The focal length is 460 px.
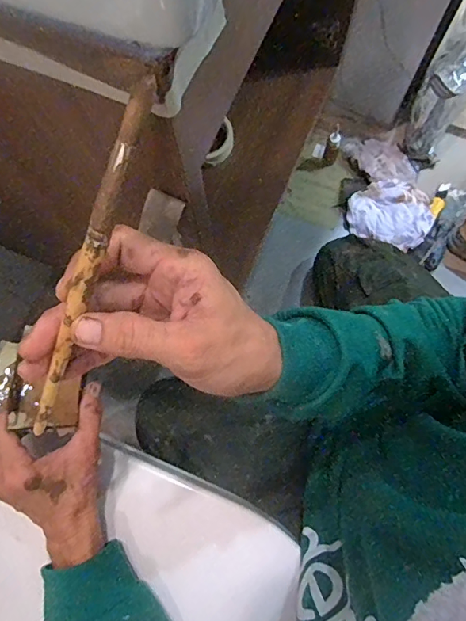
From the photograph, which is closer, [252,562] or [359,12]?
[252,562]

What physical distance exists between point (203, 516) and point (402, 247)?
730 millimetres

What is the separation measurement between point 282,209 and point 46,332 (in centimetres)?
85.7

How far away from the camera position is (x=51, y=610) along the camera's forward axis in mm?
401

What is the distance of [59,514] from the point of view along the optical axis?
1.309ft

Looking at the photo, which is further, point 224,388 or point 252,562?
point 252,562

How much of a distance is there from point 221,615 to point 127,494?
0.141 meters

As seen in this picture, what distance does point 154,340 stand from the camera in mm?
230

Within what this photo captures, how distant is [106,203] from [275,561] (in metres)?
0.384

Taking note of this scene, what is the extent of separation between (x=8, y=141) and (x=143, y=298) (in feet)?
1.619

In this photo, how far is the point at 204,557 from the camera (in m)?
0.438

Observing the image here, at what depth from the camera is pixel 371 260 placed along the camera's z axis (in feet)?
2.542

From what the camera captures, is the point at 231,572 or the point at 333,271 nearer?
the point at 231,572

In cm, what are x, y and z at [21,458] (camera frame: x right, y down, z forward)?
(-17.6, 12.3, 38.1)

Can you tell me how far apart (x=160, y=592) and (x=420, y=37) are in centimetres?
97.5

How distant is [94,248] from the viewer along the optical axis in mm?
215

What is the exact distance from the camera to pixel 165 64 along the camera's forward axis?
18.9 centimetres

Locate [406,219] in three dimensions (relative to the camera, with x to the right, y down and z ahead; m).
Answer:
(0.373, -0.195, 0.978)

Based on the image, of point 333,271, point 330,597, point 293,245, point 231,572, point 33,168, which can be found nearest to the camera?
point 330,597

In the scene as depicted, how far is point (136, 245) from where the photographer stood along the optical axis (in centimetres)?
24.3

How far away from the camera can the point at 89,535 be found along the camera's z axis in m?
0.401

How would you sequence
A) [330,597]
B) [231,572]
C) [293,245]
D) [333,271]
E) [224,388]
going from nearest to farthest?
1. [224,388]
2. [330,597]
3. [231,572]
4. [333,271]
5. [293,245]

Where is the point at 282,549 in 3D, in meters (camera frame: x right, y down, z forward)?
(0.048, 0.231, 0.441)
